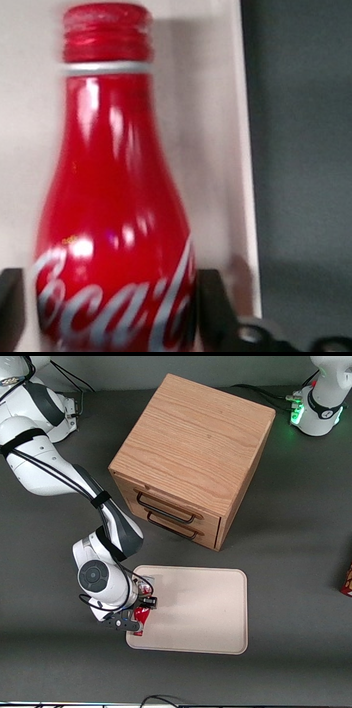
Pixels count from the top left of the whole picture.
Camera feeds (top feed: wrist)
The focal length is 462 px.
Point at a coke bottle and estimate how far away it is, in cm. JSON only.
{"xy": [115, 239], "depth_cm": 12.0}
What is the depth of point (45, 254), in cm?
12.8
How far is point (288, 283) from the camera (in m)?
0.17
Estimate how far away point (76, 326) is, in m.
0.12
